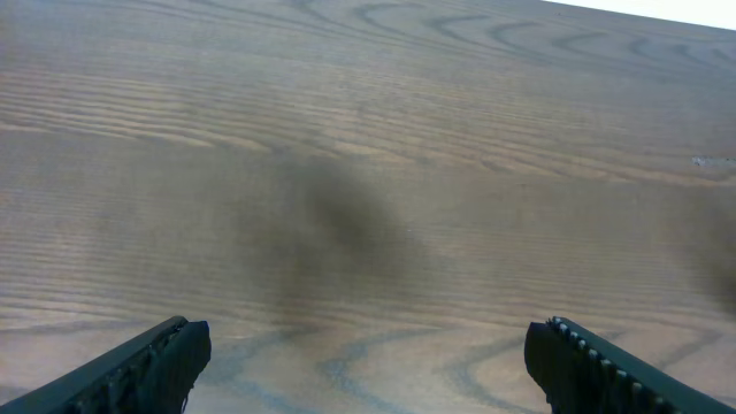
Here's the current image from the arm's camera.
Question: Say whether the spot at pixel column 706, row 317 is located less than 20 centimeters from the camera that shot this. (yes/no)
Answer: no

Question: Could you work out the distance between the spot at pixel column 175, row 208 and the spot at pixel column 522, row 207? Reply in plain English.
Answer: The Euclidean distance from the spot at pixel column 175, row 208 to the spot at pixel column 522, row 207 measures 36.4 centimeters.

Question: Can you tell how far the spot at pixel column 660, row 24 is from the camera? Reply in plain English.
Answer: From the viewpoint of this photo, the spot at pixel column 660, row 24 is 63.3 centimeters away.

Question: I need to know if the spot at pixel column 31, row 244 is closer than 70 centimeters to the camera. (yes/no)
Answer: yes

Question: Please tell me the depth of the spot at pixel column 175, row 208 as seen from the camera. Reply in plain English.
Answer: The camera depth at the spot at pixel column 175, row 208 is 35.6 centimeters.

Question: Tell me if the spot at pixel column 711, row 392 is farther away than the spot at pixel column 48, row 23. (yes/no)
Answer: no

Question: How far away from the viewer does the spot at pixel column 522, row 207 sit? Reply in plain English.
Answer: Measured from the camera, the spot at pixel column 522, row 207 is 42.0 centimeters away.

